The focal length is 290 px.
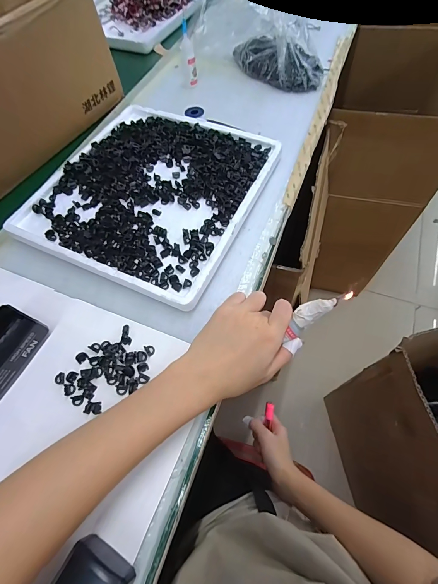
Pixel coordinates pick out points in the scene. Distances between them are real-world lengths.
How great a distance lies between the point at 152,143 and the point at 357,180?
501 millimetres

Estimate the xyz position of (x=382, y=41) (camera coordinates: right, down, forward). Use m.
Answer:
(0.438, -0.671, 0.780)

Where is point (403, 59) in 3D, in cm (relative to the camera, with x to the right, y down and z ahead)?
(50.3, -63.1, 79.4)

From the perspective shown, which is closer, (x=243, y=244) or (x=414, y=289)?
(x=243, y=244)

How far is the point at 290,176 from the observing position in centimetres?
39.7

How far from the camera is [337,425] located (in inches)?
33.54

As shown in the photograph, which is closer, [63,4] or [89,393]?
[89,393]

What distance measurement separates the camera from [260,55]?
495 millimetres

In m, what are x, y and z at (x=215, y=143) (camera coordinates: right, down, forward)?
(-0.005, -0.204, 0.400)

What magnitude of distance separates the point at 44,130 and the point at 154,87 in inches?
8.28

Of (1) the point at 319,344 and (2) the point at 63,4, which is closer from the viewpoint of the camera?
(2) the point at 63,4

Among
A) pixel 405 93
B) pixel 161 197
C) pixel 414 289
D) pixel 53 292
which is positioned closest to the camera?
pixel 53 292

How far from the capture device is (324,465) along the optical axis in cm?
84.4

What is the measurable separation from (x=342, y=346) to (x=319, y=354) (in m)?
0.078

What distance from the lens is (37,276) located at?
329 millimetres

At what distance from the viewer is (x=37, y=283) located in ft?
1.079

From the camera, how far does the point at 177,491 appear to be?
0.776 feet

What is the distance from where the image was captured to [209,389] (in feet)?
0.780

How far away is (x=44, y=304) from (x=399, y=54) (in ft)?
3.455

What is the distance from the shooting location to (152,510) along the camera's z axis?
0.224 meters

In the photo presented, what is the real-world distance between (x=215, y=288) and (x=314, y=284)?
78.1cm

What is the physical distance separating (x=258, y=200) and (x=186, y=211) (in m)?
0.095

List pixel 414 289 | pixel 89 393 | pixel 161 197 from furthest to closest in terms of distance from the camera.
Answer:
1. pixel 414 289
2. pixel 161 197
3. pixel 89 393
